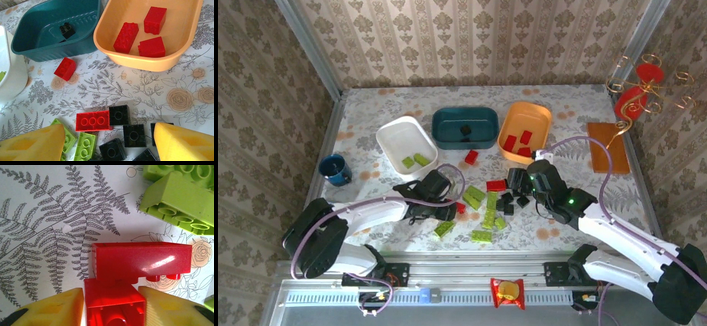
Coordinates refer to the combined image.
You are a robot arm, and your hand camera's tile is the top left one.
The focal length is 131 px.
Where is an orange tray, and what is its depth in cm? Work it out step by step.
Location: (143, 62)
Opposite edges: (93, 35), (194, 35)
Span in the image = 194 − 93 = 101 px
True span ≈ 16.0 cm
Depth = focal length × true span ÷ span in the image = 131 × 16.0 ÷ 101 = 20.8 cm
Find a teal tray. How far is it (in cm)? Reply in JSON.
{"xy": [50, 50], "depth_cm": 28.9}
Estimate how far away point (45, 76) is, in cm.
33.7
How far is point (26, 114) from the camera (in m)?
0.310
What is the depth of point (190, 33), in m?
0.180
